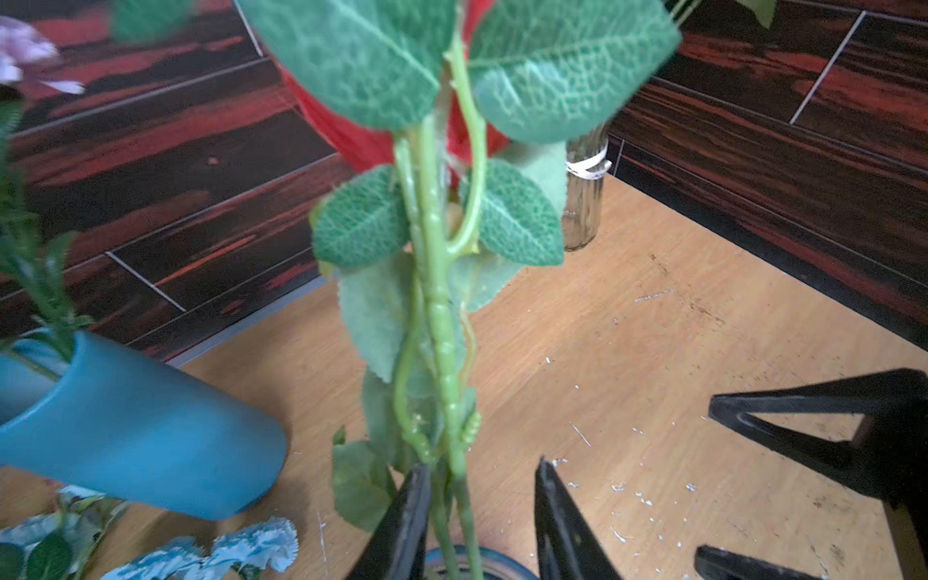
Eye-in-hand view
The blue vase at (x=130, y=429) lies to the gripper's left.
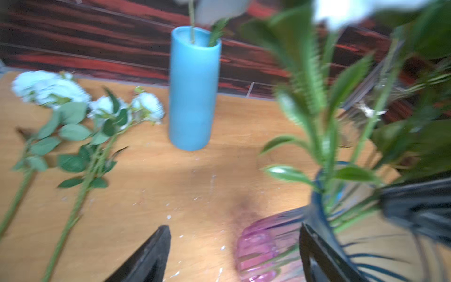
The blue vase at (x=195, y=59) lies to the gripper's left.
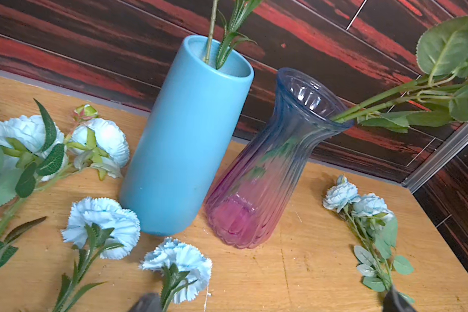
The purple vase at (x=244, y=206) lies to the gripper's left.
